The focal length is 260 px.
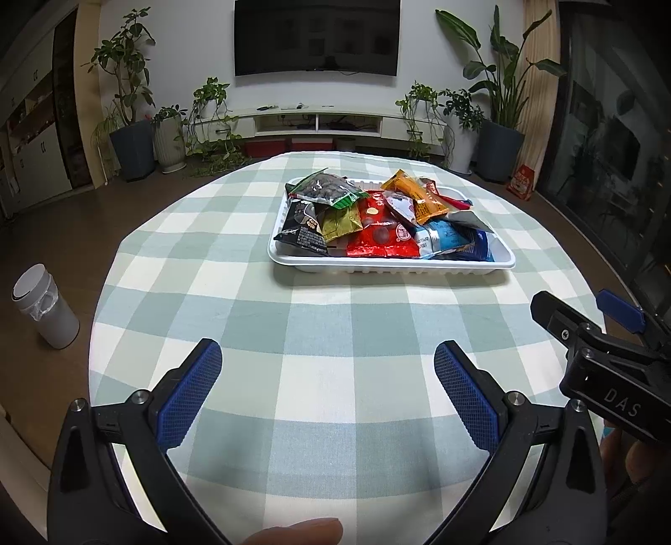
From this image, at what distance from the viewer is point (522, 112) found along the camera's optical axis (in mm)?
1486

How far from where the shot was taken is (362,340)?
20.1 cm

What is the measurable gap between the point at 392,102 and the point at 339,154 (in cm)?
184.5

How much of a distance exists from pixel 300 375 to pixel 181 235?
24.8 cm

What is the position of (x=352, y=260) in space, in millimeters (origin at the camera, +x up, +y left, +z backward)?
(8, -22, -231)

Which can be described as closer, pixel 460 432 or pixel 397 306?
pixel 460 432

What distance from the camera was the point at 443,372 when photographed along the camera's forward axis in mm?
98

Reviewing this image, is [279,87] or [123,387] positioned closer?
[123,387]

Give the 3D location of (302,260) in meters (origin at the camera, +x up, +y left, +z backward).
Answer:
(0.008, 0.022, -0.225)

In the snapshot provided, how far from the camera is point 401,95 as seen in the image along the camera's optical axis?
1.785m

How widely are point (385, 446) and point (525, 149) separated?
8.685 feet

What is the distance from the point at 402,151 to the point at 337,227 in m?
2.126

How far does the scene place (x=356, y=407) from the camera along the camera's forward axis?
15.8cm

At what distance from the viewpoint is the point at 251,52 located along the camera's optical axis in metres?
1.492

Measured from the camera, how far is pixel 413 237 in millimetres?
267

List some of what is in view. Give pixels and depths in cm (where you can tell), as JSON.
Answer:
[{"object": "green-white check cloth", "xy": [293, 318], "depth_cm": 21.5}, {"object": "wall television", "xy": [317, 35]}, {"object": "snack tray", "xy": [389, 268], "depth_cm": 24.7}]

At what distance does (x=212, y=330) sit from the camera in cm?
20.1

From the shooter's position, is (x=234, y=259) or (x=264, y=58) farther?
(x=264, y=58)
